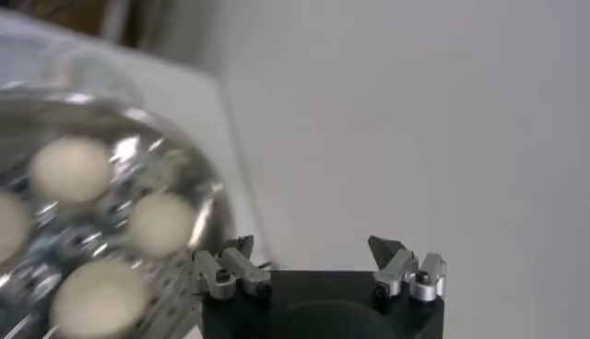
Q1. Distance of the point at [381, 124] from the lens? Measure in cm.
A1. 47.7

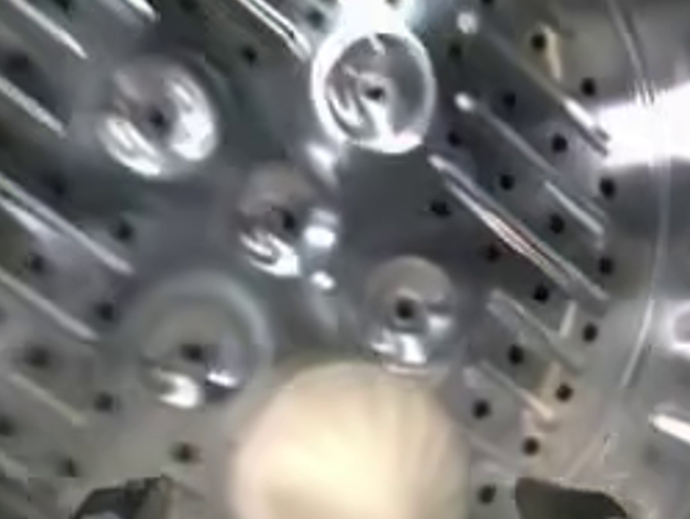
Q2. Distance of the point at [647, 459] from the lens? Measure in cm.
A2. 30.3

